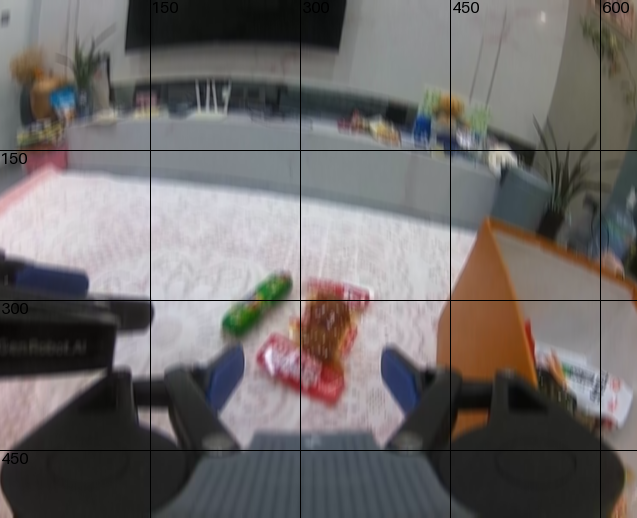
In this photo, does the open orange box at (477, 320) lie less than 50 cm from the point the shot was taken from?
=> Yes
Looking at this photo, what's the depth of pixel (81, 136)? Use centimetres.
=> 137.1 cm
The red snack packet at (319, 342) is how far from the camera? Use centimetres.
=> 24.4 cm
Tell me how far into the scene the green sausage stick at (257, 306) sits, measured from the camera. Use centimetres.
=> 25.5 cm
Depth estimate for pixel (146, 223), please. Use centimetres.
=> 37.5 cm
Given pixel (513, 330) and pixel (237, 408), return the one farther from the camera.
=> Pixel (237, 408)
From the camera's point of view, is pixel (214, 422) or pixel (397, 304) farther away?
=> Pixel (397, 304)
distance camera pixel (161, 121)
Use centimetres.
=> 133.5 cm
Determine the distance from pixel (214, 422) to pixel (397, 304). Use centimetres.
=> 27.0 cm
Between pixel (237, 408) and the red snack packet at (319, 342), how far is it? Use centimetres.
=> 8.1 cm
